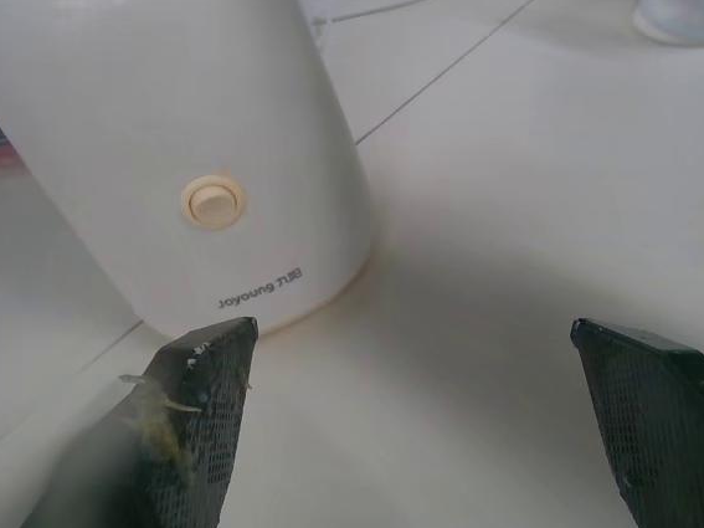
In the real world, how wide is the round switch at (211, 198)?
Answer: about 2.2 cm
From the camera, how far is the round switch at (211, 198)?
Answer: about 17.9 cm
